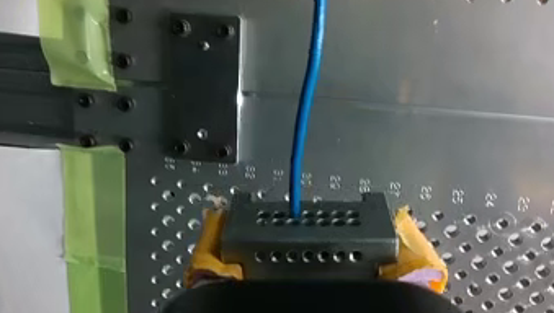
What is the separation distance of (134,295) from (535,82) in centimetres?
32.2

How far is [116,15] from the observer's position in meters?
0.337

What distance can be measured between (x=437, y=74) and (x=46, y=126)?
0.912 feet

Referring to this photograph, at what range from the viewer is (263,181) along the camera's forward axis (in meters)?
0.343

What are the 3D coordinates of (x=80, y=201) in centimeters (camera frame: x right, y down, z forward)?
(-14.7, 3.4, 37.9)

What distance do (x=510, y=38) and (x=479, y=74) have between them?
1.03 inches

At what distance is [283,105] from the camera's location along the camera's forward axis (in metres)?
0.326

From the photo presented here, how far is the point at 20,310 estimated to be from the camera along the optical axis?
0.419 m

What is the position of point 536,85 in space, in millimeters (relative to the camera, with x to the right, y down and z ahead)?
(155, -42, 289)

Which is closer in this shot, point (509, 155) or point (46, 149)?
point (509, 155)

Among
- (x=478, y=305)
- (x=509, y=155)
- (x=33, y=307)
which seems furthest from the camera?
(x=33, y=307)

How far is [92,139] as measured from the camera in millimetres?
362

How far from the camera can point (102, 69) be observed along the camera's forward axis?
13.65 inches

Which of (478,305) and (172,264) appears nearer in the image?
(478,305)

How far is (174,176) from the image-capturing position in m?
0.357

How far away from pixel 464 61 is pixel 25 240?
352 mm

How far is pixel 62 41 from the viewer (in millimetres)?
345

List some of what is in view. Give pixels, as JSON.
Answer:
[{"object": "blue cable", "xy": [308, 105]}]
